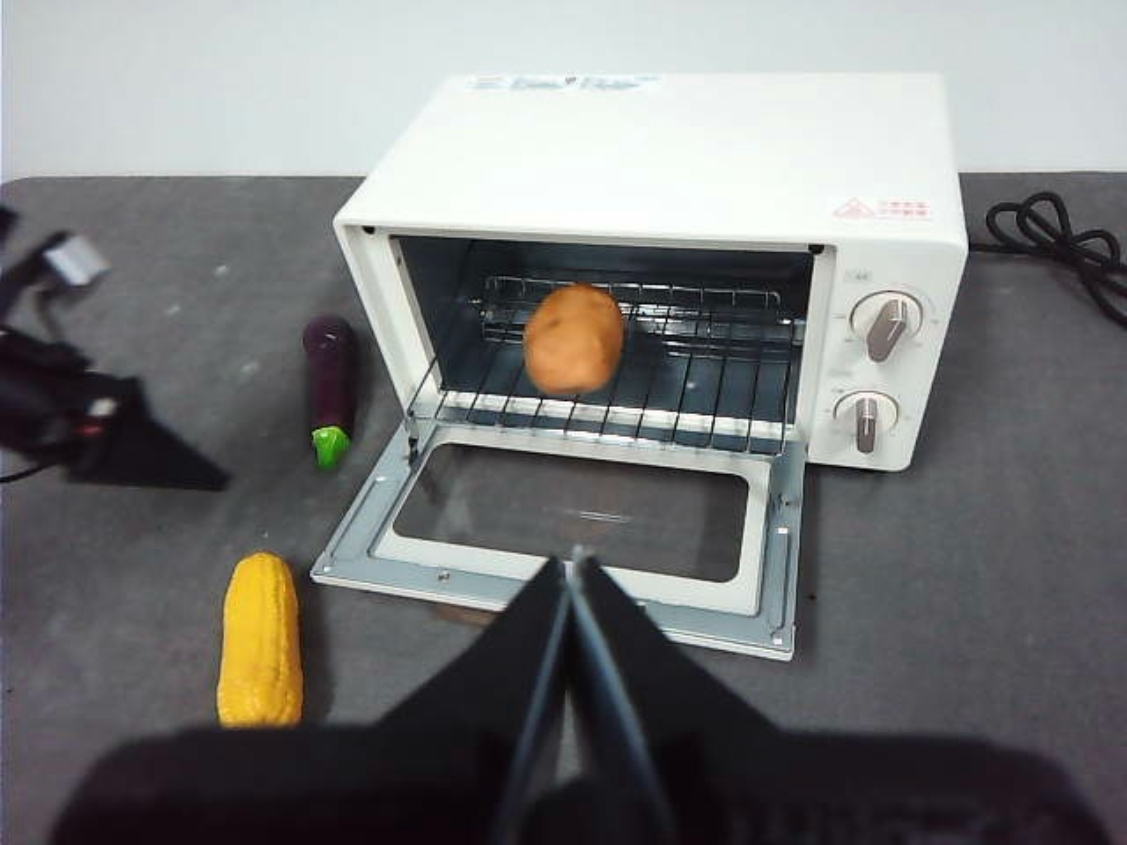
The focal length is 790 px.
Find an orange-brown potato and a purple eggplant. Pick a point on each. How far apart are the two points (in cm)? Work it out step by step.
Orange-brown potato: pixel (576, 337), depth ≈ 49.4 cm
Purple eggplant: pixel (328, 386), depth ≈ 63.9 cm
Difference in the image plane ≈ 20.1 cm
Depth difference = 63.9 − 49.4 = 14.5 cm
Total distance = √(difference in the image plane² + depth difference²) = √(20.1² + 14.5²) = 24.8 cm
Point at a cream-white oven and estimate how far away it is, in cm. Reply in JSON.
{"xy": [705, 141], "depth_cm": 50.3}
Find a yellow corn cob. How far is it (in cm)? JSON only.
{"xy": [259, 639], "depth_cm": 47.0}
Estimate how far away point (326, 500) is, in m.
0.591
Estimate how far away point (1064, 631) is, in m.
0.467
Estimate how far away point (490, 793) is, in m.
0.063
